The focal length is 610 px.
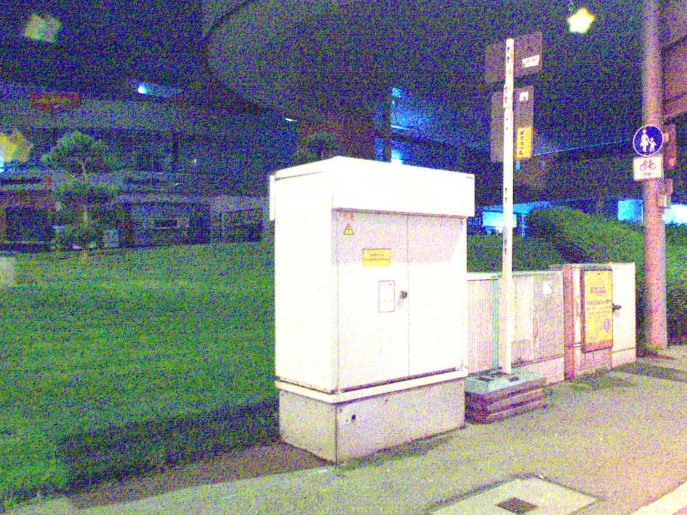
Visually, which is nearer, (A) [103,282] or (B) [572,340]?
(B) [572,340]

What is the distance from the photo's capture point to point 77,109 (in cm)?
4954

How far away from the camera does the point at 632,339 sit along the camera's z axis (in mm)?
7085

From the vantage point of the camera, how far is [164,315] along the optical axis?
7.07 meters

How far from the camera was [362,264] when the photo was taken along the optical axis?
4.04 meters

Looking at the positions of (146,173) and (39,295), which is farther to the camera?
(146,173)

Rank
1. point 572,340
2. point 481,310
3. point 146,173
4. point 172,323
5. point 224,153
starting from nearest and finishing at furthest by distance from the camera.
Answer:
point 481,310
point 572,340
point 172,323
point 146,173
point 224,153

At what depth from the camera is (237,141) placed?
52927 millimetres

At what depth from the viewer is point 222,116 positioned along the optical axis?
52119 mm

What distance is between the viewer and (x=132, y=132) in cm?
4984

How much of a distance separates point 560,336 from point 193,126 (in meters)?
48.5

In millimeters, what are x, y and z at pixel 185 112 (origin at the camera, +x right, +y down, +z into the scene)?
(-12721, -11415, 50848)

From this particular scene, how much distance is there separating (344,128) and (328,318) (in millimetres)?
42256

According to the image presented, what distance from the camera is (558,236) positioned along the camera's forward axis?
15.1 metres

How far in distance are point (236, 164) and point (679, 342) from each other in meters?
59.6

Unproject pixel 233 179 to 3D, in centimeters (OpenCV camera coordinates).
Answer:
(-917, -636, 5260)

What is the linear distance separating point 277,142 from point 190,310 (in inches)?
1930

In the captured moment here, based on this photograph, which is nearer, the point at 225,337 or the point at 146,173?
the point at 225,337

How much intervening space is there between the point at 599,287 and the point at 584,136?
50.1 meters

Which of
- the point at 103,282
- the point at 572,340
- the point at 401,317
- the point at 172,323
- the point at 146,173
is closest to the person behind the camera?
the point at 401,317

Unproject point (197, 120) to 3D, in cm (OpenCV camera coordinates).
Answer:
(-1184, -1084, 5122)

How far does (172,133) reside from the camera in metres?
50.7

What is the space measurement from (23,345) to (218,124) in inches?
1906
